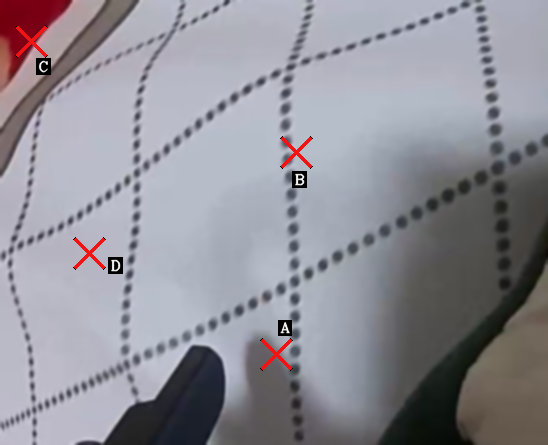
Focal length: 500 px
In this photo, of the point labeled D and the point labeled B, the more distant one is the point labeled D.
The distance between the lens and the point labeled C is 9.9 inches.
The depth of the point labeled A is 5.5 inches.
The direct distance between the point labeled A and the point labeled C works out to 9.0 inches.
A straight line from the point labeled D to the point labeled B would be 3.6 inches long.
